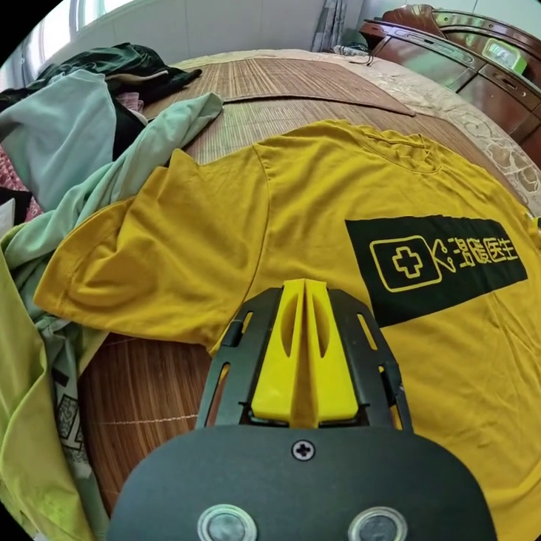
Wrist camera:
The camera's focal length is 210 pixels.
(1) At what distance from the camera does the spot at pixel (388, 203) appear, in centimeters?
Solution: ~27.3 centimeters.
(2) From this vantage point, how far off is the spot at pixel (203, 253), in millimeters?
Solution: ~238 millimeters.
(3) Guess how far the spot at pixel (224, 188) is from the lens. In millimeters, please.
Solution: ~287 millimeters.
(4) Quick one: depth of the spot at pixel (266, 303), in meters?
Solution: ~0.104 meters.
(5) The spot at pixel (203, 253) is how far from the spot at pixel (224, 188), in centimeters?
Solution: ~10.9 centimeters.
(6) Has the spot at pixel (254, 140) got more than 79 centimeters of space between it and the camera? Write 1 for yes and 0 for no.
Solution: 0
